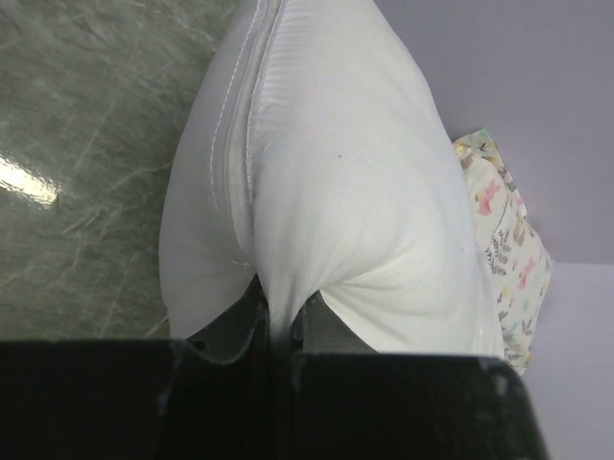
Depth estimate for the print pillow located at (504, 230), please. Use metres. A rough figure will do. Number only. 0.71
Where along the depth axis is pixel (134, 159), counting from the camera in metres? A rough figure will do. Number only. 0.38
0.3 meters: is pixel (340, 264) farther than that from the camera? no
From this vantage point, how far off is pixel (251, 33) in metres? A rough figure will do. Number only. 0.17
Next, the distance between the print pillow located at (504, 230) and pixel (559, 216). Use metres. A rough figure will do. Number only. 0.18
Give an estimate of the distance between pixel (251, 33) and pixel (134, 159). Use metres. A rough figure will do. Number only. 0.26
Can you tell me which is farther away, pixel (596, 415) or pixel (129, 276)? pixel (596, 415)
